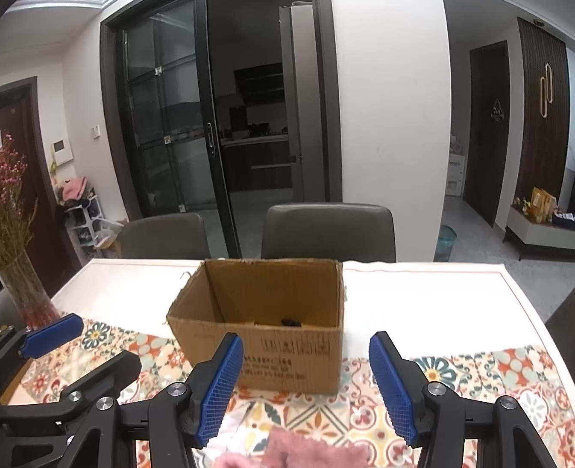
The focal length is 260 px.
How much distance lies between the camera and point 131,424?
0.187 feet

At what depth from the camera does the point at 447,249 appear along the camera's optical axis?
64.63 inches

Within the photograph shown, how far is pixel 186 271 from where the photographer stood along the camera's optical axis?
0.707m

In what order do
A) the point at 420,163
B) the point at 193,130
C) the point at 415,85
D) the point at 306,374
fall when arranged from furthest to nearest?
1. the point at 193,130
2. the point at 420,163
3. the point at 415,85
4. the point at 306,374

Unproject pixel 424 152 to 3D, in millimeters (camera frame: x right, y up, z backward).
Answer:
(709, 454, -1212)

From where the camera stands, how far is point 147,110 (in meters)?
1.489

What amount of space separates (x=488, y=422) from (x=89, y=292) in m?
0.936

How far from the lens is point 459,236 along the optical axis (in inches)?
84.48

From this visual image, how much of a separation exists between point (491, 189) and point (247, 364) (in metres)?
3.106

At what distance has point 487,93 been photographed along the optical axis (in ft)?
6.858

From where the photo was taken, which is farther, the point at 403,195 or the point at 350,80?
the point at 403,195

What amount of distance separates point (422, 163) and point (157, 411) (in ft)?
4.824

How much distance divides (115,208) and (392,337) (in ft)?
6.820

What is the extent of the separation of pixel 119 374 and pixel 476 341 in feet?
1.745

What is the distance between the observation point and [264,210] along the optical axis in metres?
3.063

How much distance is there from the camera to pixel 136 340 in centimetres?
47.3

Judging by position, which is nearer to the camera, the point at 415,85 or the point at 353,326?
the point at 353,326

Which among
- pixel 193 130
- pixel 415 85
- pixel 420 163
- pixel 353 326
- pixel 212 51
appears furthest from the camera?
pixel 212 51

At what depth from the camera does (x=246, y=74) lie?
305.9 centimetres

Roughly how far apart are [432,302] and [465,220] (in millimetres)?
2585

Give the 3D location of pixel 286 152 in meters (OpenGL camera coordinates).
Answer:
(-0.024, 1.052, -3.310)

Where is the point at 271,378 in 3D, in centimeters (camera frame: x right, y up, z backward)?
(-2.5, -20.3, -33.2)
